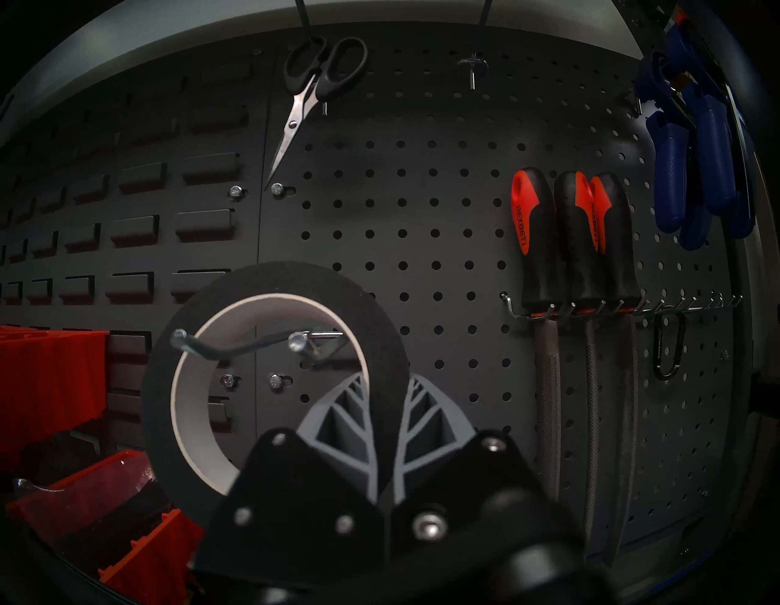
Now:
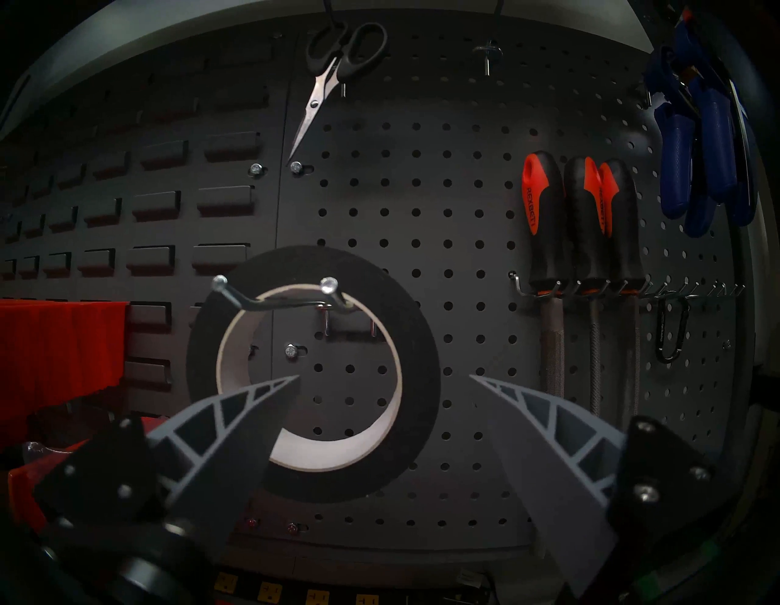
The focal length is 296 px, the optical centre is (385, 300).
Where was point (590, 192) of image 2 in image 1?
[582, 208]
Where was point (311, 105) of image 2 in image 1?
[289, 126]
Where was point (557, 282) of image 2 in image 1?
[551, 305]
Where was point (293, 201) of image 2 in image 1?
[274, 224]
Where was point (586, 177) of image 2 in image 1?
[577, 193]
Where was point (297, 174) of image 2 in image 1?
[278, 196]
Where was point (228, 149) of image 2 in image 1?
[207, 172]
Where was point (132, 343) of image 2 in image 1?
[113, 374]
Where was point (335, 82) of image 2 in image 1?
[314, 101]
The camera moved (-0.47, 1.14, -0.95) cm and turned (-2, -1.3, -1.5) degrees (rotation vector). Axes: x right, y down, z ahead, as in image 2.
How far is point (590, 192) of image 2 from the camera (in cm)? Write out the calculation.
Same point in image 1: (582, 208)
Lens distortion: too large to triangulate
Depth ≈ 20.2 cm
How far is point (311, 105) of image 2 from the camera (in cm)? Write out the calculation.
Same point in image 1: (289, 126)
Lens distortion: too large to triangulate
Depth ≈ 19.2 cm
